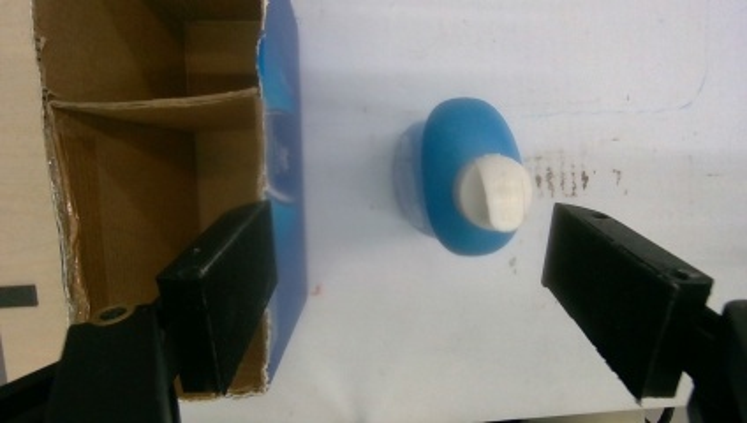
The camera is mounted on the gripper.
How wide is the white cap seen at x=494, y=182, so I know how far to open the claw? 3.2 cm
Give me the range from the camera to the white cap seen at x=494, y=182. 16.0 cm
